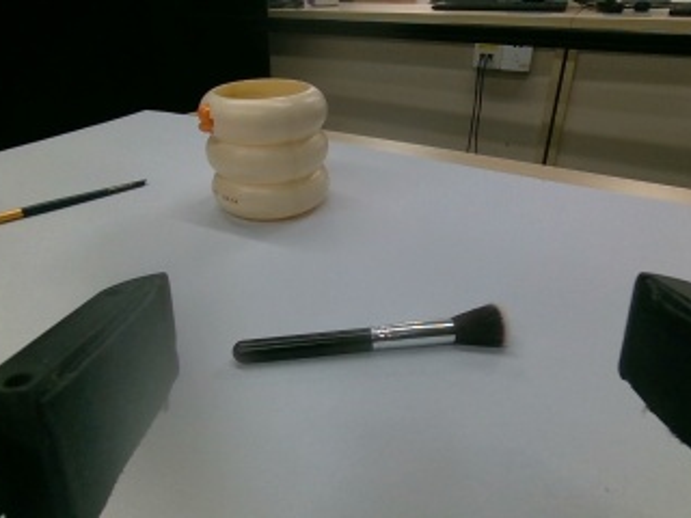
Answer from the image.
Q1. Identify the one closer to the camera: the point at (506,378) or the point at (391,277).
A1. point at (506,378)

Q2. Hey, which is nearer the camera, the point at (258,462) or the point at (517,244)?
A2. point at (258,462)

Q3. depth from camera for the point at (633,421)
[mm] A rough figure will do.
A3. 212

